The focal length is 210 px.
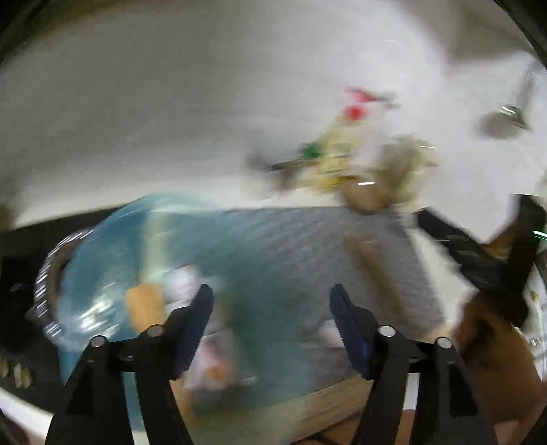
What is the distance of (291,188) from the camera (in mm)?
513

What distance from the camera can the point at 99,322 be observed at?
21.8cm

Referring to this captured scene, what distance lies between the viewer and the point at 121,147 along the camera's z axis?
13.60 inches

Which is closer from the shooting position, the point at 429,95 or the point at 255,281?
the point at 255,281

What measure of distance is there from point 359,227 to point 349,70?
373 mm

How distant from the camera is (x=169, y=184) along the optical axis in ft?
1.42

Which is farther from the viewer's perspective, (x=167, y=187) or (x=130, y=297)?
(x=167, y=187)

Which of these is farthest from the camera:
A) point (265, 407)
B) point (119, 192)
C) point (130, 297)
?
point (119, 192)

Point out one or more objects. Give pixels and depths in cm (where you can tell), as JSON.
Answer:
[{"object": "grey patterned mat", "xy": [306, 237], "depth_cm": 43.6}, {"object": "blue glass bowl", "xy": [108, 247]}, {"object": "wooden spatula", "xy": [143, 306], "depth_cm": 25.7}]

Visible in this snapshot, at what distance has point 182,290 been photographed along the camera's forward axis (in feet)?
0.91

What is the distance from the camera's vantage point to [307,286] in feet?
1.19

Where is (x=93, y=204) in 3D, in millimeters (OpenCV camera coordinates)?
(-397, -47, 351)

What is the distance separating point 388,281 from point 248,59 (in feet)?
1.75

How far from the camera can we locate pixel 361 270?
0.42 metres

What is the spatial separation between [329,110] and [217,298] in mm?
460

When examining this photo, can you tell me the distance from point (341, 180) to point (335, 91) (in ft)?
0.75

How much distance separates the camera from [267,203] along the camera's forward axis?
473 mm

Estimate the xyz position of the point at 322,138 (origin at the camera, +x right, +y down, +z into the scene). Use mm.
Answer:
(125, -213, 508)
